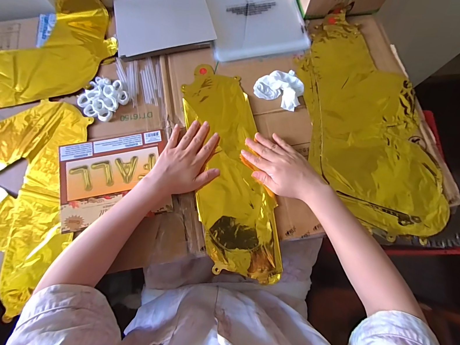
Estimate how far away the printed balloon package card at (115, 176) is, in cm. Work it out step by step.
Edge pixels: (58, 149), (163, 149)
Physical size ≈ 19.2 cm
Apparent size = 163 - 58 = 105 px
Focal length ≈ 220 px
Depth = focal length · physical size / apparent size = 220 · 19.2 / 105 = 40.2 cm
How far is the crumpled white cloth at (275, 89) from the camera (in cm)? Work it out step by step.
Edge pixels: (253, 90), (304, 90)
Physical size ≈ 10.1 cm
Apparent size = 304 - 253 = 51 px
Depth = focal length · physical size / apparent size = 220 · 10.1 / 51 = 43.6 cm
